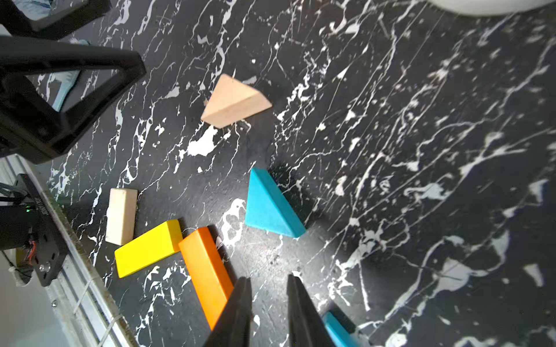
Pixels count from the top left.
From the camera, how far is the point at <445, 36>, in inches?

Close to 5.1 inches.

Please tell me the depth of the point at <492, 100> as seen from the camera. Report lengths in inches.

4.7 inches, roughly.

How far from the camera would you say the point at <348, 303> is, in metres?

That's 0.140 metres.

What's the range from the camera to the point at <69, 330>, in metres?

The camera is 0.262 metres from the point at <69, 330>.

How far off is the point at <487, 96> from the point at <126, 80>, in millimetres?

About 227 millimetres apart.

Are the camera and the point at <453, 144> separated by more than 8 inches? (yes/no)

No.

